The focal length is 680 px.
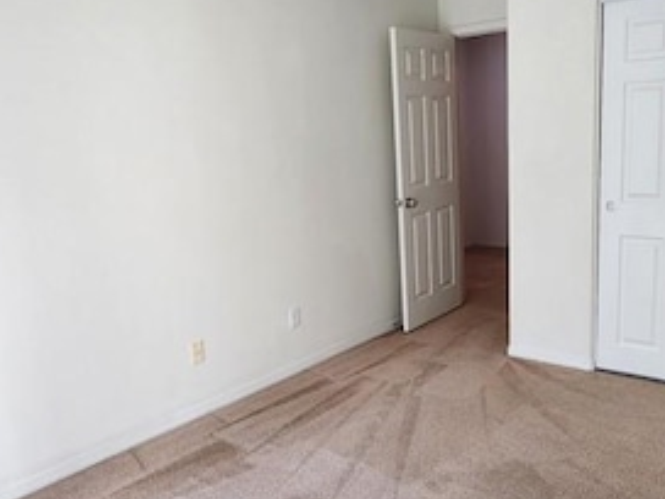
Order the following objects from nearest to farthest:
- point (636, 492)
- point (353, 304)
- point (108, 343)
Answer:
point (636, 492), point (108, 343), point (353, 304)

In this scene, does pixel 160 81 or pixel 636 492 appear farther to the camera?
pixel 160 81

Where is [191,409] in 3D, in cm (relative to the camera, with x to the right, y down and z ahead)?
(-65, 74, 318)

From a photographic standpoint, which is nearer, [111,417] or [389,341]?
[111,417]

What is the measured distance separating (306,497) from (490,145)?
5.34 m

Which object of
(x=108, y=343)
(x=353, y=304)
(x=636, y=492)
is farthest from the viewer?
(x=353, y=304)

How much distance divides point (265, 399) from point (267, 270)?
65 cm

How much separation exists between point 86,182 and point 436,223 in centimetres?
242

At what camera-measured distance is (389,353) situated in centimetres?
389

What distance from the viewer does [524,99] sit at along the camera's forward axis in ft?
11.2

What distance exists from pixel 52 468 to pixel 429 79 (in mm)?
3005

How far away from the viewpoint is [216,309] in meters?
3.26

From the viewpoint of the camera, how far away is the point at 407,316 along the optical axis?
14.0 ft

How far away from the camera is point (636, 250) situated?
10.6 feet

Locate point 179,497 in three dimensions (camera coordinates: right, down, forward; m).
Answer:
(-0.55, 0.91, 2.50)

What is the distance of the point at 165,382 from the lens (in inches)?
121

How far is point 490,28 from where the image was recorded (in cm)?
424

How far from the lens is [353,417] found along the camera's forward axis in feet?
10.1

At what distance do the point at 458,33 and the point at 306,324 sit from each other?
218 centimetres

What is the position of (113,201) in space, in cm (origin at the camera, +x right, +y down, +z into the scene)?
(-89, -19, 281)

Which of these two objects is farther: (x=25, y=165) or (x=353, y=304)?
(x=353, y=304)

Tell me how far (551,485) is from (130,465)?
1.65 metres

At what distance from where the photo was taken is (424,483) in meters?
2.47
